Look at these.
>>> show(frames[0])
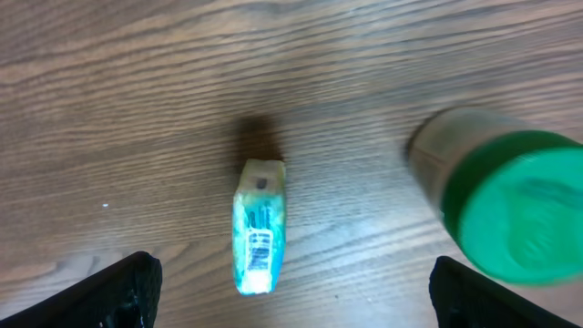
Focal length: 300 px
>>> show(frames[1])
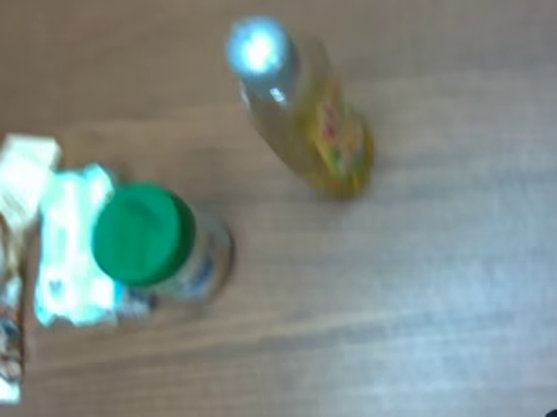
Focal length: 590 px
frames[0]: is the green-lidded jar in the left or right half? Right.
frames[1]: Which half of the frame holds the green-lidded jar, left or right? Left.
